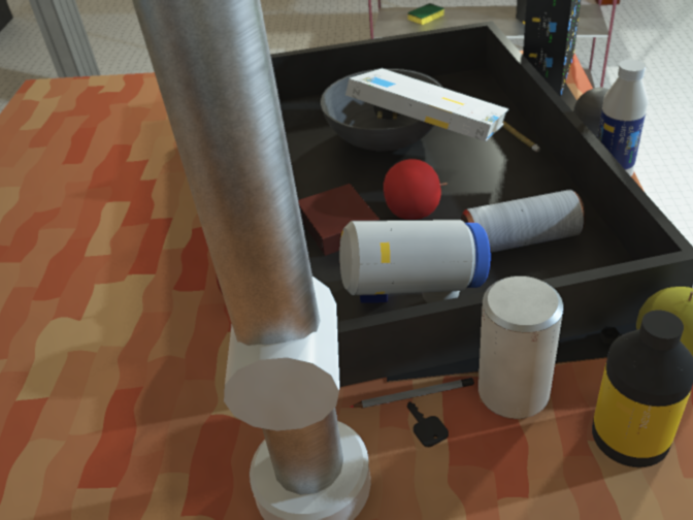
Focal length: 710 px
- Determine whether the box at (333, 215) is located at a distance greater than 180 centimetres from the camera.
Options: No | Yes
- No
- Determine whether the book at (428, 103) is located at a distance greater than 160 centimetres from the camera.
Options: Yes | No
- No
- Determine whether the surface at (435, 175) is located at a distance greater than 50 centimetres from the camera.
Options: Yes | No
- Yes
- Determine whether the surface at (229, 99) is located at a distance greater than 63 centimetres from the camera.
Options: No | Yes
- No
- Determine whether the pencil at (415, 393) is located at a distance greater than 100 centimetres from the camera.
Options: Yes | No
- No
- Determine whether the surface at (537, 174) is located at a distance greater than 48 centimetres from the camera.
Options: Yes | No
- Yes
- distance camera the jar at (413, 256)
Options: 65.8 centimetres | 44.6 centimetres | 97.2 centimetres | 143.6 centimetres
- 65.8 centimetres
